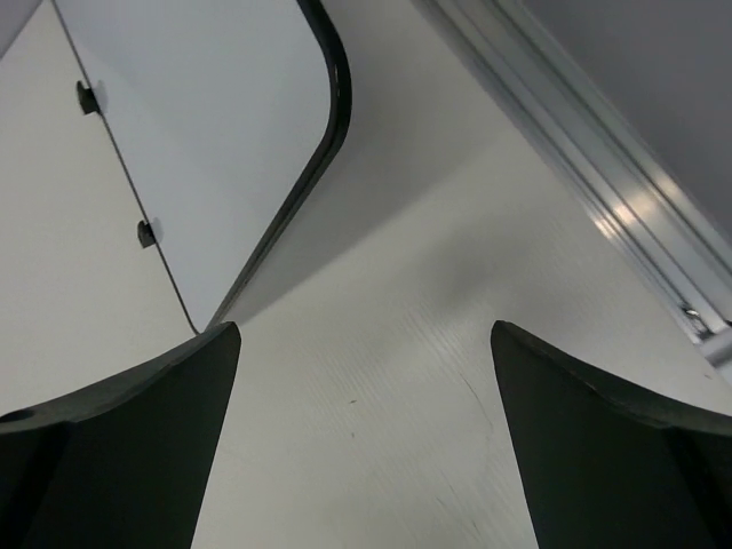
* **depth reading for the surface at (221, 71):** 20.0 centimetres
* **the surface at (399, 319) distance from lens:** 34.0 centimetres
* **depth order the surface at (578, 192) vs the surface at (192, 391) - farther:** the surface at (578, 192)
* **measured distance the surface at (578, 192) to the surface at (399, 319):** 15.3 centimetres
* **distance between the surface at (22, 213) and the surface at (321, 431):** 40.8 centimetres
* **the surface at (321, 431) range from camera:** 36.5 centimetres
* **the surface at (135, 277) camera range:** 42.8 centimetres
